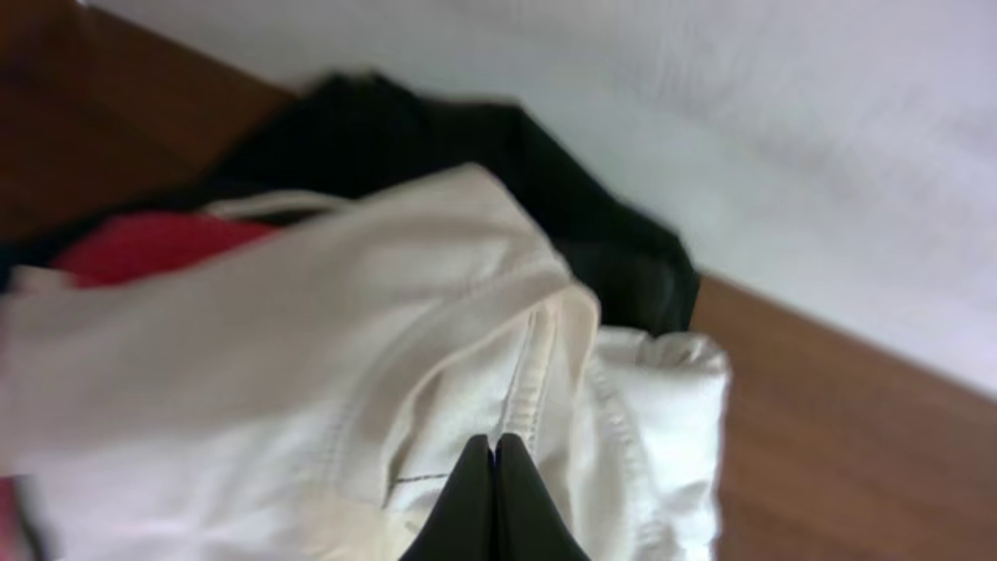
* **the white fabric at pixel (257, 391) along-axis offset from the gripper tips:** 5.6 cm.
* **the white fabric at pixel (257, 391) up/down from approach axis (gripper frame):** Down by 2.8 cm.
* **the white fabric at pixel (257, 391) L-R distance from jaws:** Left by 7.6 cm.
